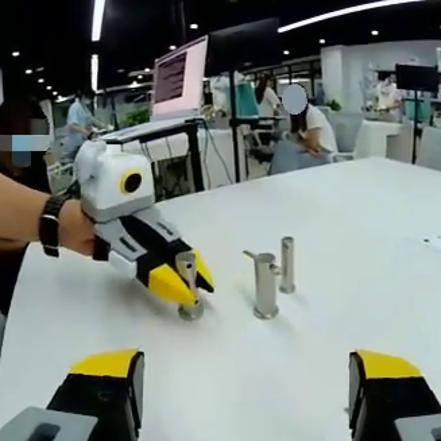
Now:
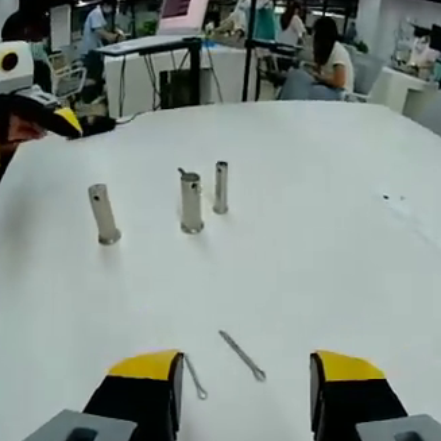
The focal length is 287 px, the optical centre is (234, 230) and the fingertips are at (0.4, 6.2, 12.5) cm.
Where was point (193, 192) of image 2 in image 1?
[270, 273]
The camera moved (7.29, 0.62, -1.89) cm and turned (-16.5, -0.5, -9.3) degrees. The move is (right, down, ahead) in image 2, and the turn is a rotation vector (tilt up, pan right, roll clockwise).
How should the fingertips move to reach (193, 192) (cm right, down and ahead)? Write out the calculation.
Match in image 1: (270, 273)
Lens distortion: small
Corrected for the turn = (270, 273) rotated by (16.5, 0.5, 9.3) degrees = (272, 196)
Shift in x = 272 - 193 = 79 px
Pixels from centre = 272 - 234 = 38 px
Depth = (focal length * move right - pixels from centre * move ahead) / shift = (287 * 7.29 - 38 * (-1.89)) / 79 = (2092.23 - (-71.82)) / 79 = 2164.05 / 79 = 27.4 cm
Right of the camera = (x - centre x) * depth / focal length = (193 - 234) * 27.4 / 287 = -3.9 cm
Down from the camera = (y - centre y) * depth / focal length = (192 - 230) * 27.4 / 287 = -3.6 cm
Offset = (right, down, depth) - fingertips = (-3.9, -3.6, 27.4) - (0.4, 6.2, 12.5) = (-4.3, -9.8, 14.9) cm
Between the fingers? no
